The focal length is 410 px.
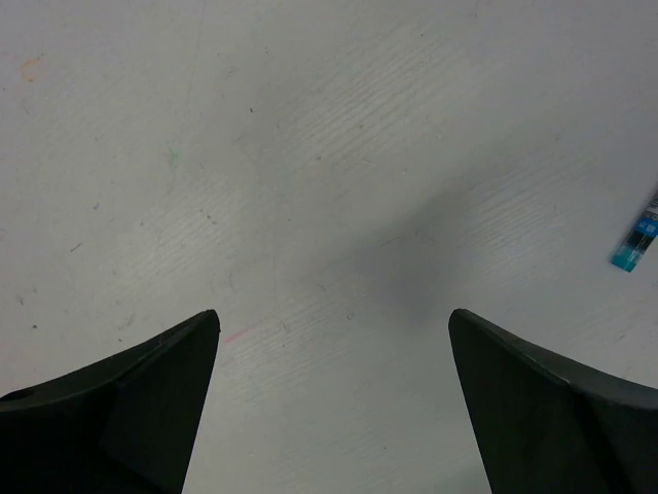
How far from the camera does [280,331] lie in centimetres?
24.4

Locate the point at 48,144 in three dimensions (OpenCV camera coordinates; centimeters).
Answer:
(-17.6, -6.6, 24.4)

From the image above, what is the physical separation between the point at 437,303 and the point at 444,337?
0.02 m

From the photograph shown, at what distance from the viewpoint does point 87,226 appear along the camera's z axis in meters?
0.25

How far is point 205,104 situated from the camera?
8.73 inches

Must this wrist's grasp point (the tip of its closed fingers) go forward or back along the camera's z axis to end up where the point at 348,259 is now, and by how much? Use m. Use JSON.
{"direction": "forward", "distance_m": 0.077}

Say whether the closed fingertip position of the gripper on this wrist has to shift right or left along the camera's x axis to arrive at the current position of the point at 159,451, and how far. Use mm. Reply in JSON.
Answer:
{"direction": "left", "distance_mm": 43}

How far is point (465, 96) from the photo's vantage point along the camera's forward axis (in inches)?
7.81

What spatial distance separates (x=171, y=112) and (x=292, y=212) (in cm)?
8.9

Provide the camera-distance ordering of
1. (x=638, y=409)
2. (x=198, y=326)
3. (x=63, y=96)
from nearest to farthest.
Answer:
1. (x=638, y=409)
2. (x=198, y=326)
3. (x=63, y=96)

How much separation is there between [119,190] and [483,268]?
0.22 m

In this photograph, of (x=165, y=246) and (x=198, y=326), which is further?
(x=165, y=246)

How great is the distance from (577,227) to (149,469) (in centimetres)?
20.8

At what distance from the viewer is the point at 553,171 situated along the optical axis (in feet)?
0.65

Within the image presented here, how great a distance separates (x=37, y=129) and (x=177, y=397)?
0.22 metres

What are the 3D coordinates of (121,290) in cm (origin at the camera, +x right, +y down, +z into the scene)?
(-13.8, 2.4, 25.7)

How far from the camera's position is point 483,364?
0.382 ft

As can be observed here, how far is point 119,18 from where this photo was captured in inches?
8.65

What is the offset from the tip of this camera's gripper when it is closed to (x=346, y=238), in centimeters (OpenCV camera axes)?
(0.7, -2.6, 7.5)

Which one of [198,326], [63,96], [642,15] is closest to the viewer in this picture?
[198,326]

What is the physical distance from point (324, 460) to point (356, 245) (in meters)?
0.14

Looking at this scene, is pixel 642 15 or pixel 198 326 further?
pixel 642 15

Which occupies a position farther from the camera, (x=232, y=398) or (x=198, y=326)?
(x=232, y=398)

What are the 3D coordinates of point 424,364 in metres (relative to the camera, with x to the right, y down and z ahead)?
(0.050, 0.064, 0.232)

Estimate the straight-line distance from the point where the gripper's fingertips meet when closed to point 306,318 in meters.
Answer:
0.09

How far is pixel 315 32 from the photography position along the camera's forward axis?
20.4 centimetres

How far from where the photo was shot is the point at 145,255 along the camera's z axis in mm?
248
